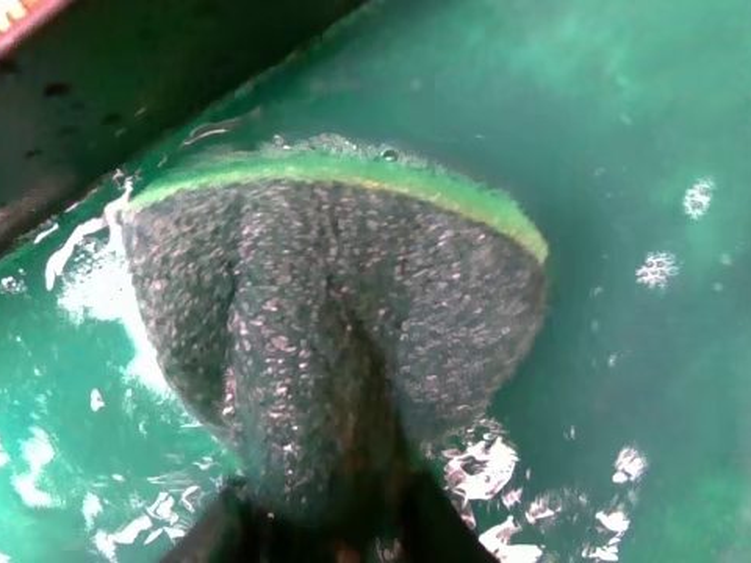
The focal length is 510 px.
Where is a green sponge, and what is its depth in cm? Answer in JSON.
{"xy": [337, 271], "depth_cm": 7.7}
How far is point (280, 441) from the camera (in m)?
0.075
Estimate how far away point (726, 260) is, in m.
0.087
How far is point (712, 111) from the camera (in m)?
0.081
